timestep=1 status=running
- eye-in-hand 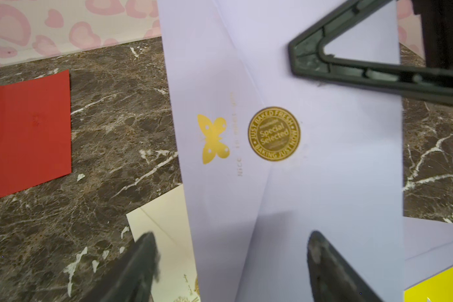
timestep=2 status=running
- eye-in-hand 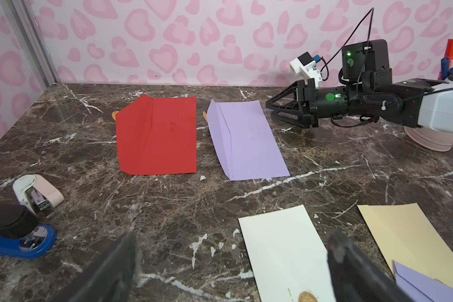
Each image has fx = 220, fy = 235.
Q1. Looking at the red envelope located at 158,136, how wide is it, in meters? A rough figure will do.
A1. Around 0.15 meters across.

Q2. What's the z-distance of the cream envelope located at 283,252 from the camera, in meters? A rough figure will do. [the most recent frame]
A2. The depth is 0.30 meters.

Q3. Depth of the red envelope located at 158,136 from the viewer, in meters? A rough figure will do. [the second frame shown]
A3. Looks like 0.43 meters.

